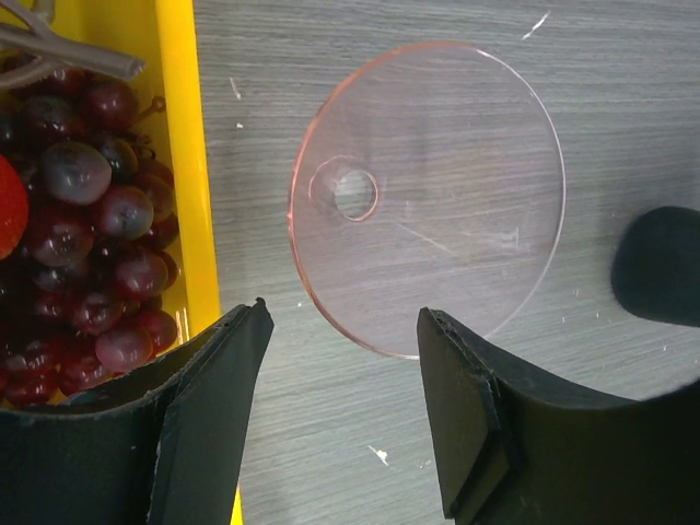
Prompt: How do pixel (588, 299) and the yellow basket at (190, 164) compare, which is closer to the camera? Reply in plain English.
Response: Should be the yellow basket at (190, 164).

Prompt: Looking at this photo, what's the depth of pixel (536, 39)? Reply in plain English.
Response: About 26.3 centimetres.

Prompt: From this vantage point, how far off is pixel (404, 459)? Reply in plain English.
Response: Around 29.9 centimetres.

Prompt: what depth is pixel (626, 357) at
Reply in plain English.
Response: Its depth is about 35.5 centimetres.

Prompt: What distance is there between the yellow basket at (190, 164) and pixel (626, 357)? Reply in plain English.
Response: About 36.8 centimetres, straight-line.

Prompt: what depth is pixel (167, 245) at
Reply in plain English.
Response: Approximately 19.2 centimetres.

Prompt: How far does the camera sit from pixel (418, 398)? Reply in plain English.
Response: Approximately 29.2 centimetres.

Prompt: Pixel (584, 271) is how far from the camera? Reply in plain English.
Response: It's roughly 31.8 centimetres from the lens.

